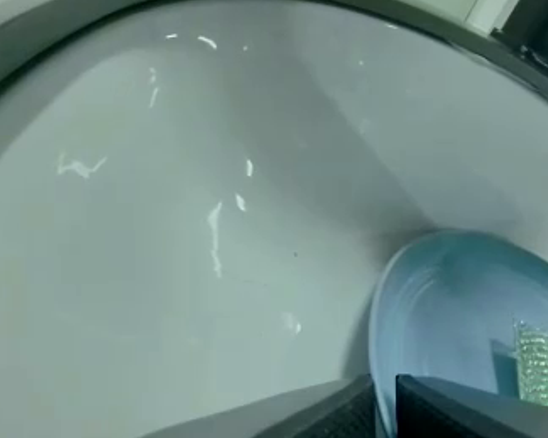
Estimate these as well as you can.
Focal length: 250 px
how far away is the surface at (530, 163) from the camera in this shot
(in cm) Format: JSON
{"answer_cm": 11.7}
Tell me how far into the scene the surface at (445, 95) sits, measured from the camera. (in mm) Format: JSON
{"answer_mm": 114}
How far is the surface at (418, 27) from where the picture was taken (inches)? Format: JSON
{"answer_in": 3.9}
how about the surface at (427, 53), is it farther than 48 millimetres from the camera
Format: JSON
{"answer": true}
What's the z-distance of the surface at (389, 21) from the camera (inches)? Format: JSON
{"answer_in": 4.0}
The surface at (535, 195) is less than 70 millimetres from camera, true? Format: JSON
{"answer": false}
